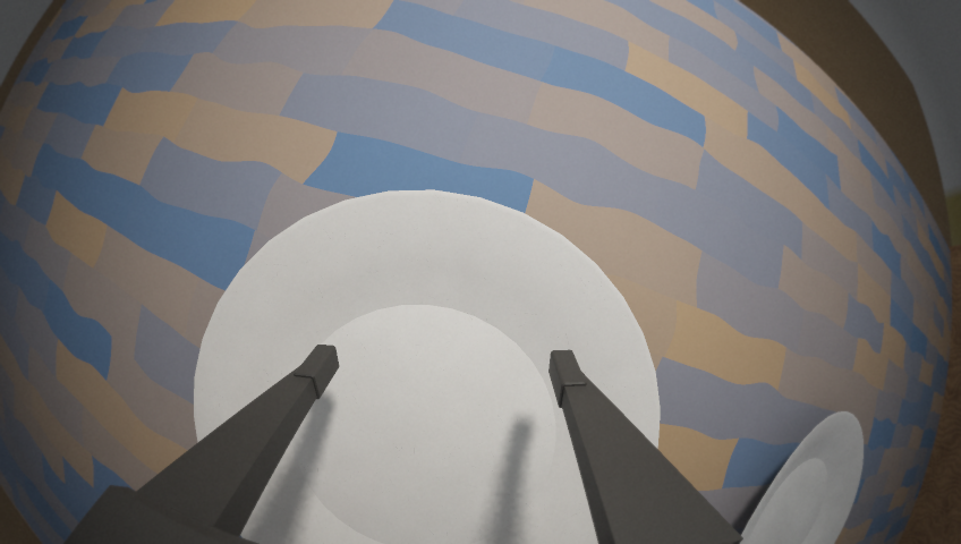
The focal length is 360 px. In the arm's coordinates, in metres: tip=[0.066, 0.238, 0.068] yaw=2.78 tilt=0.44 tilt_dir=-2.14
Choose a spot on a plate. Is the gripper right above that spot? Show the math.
Plate: at (424, 372)
Where the gripper would land: (441, 354)
Gap right in the picture ≈ -0.008 m
Gap up in the picture ≈ -0.008 m
Picture right, in the arm's axes = (cos(yaw), sin(yaw)) = (cos(2.78), sin(2.78)) = (-0.935, 0.354)
Picture up, in the arm's axes = (-sin(yaw), cos(yaw)) = (-0.354, -0.935)
Move = gap right × picture right + gap up × picture up = -0.008 × (-0.935, 0.354) + (-0.008) × (-0.354, -0.935) = (0.010, 0.005) m
New position = tip + move = (0.066, 0.238) + (0.010, 0.005) = (0.076, 0.243) m
Distance to move = √(0.010² + 0.005²) = 0.011 m
Lined up (within 0.02 m)? 0.011 < 0.02, so yes
